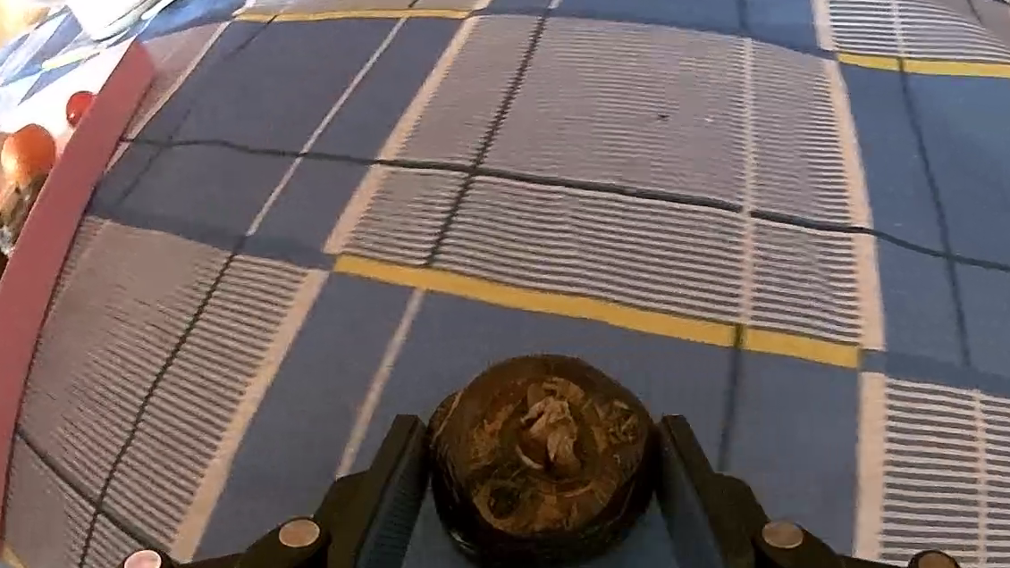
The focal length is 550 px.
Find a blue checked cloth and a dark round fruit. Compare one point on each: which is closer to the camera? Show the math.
Blue checked cloth: at (935, 255), depth ≈ 15.1 cm
Dark round fruit: at (542, 461), depth ≈ 9.7 cm
Comparison: 9.7 < 15.1
Closer: dark round fruit
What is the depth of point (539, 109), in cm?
20.6
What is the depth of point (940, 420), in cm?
12.1
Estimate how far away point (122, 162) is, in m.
0.22
